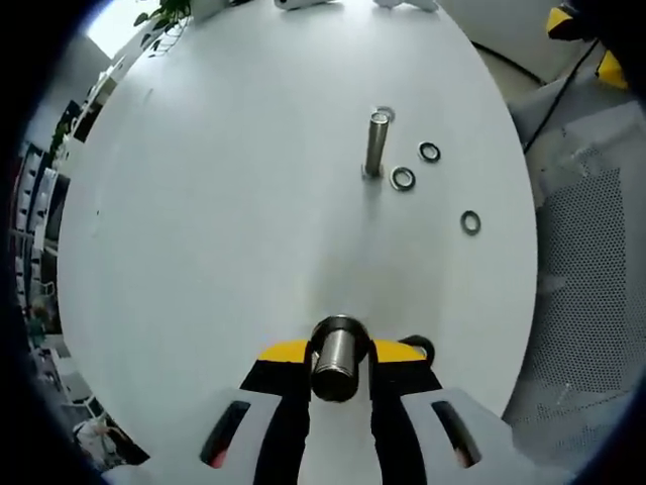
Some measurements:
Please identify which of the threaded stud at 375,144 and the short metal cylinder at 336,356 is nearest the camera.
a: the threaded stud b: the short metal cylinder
b
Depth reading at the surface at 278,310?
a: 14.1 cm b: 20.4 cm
a
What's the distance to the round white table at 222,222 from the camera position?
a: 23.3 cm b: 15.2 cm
b
